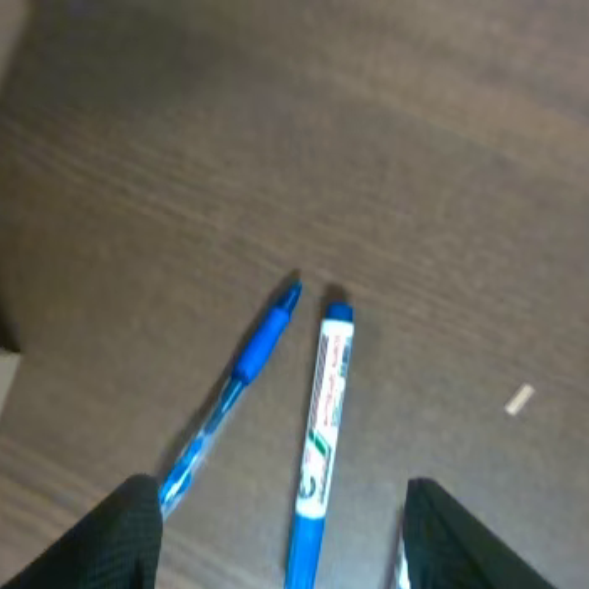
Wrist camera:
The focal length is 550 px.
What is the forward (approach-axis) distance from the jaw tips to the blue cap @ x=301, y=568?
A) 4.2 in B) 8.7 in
A)
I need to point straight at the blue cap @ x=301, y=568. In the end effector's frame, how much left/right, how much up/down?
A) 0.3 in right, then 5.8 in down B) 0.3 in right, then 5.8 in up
A)
